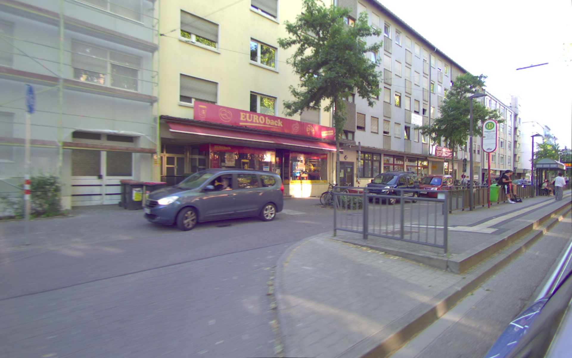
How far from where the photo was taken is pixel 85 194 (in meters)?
11.5

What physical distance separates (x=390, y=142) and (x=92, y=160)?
73.1 ft

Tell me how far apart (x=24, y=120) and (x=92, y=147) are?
6.67 feet

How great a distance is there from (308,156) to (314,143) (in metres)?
1.42

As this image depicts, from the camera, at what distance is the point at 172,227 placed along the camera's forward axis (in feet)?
26.6

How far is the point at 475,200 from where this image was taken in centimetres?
1192

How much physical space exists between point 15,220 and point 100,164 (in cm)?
384

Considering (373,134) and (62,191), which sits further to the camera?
(373,134)

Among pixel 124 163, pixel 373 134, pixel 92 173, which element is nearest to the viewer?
pixel 92 173

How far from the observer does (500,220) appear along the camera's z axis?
326 inches

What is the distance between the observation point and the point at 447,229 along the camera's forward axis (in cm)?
705

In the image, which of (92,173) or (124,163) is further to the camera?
(124,163)

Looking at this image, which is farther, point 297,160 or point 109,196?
point 297,160

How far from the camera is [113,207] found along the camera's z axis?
11371mm

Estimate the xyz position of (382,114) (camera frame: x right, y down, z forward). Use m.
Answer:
(8.58, -5.04, 25.19)

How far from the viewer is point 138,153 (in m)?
12.3

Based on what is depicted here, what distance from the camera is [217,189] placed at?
9.93 m

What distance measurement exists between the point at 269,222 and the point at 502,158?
191 ft

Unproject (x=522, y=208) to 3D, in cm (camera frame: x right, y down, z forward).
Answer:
(950, 124, 1171)

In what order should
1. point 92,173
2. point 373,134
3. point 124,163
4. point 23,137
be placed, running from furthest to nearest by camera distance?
1. point 373,134
2. point 124,163
3. point 92,173
4. point 23,137

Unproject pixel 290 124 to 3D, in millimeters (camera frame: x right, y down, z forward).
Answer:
(497, -2797, 16880)

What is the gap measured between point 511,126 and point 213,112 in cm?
6358

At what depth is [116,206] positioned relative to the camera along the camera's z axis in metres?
11.6
